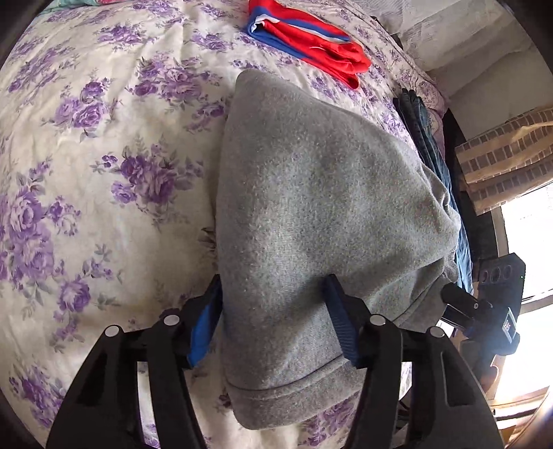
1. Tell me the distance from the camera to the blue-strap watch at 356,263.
I can't see the blue-strap watch here.
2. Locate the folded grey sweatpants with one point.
311,207
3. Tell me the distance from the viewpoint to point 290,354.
9.5 centimeters
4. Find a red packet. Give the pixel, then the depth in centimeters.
No red packet in view, so I can't say.
